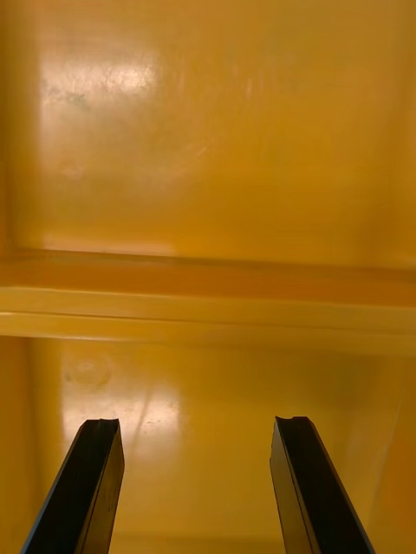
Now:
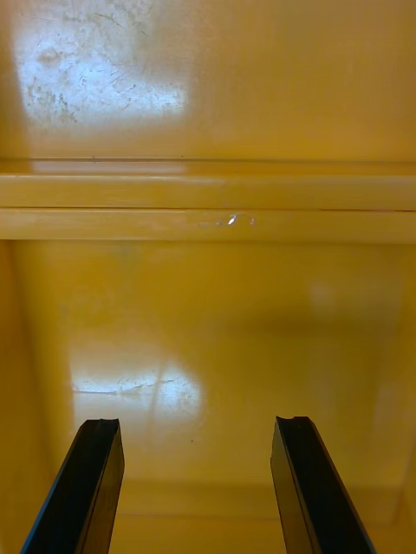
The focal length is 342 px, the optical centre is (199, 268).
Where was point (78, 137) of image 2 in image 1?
[92, 232]
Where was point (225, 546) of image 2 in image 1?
out of view
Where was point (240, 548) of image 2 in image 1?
out of view
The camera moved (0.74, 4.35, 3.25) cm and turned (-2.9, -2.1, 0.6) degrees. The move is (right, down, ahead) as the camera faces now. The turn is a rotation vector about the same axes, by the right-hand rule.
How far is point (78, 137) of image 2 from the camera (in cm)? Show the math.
Same point in image 1: (92, 232)
Lens distortion: small
Corrected for the turn = (92, 232) rotated by (2.9, 2.1, -0.6) degrees = (105, 216)
Disparity in y = 216 - 137 = 79 px
Pixels from centre = 216 - 268 = -52 px
Depth = (focal length · move down - pixels from centre · move ahead) / disparity = (342 · 4.35 - (-52) · 3.25) / 79 = (1487.7 - (-169)) / 79 = 1656.7 / 79 = 21.0 cm
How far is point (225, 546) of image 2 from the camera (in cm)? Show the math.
Same point in image 1: out of view, so can't triangulate
Depth by eye ≈ 29.1 cm
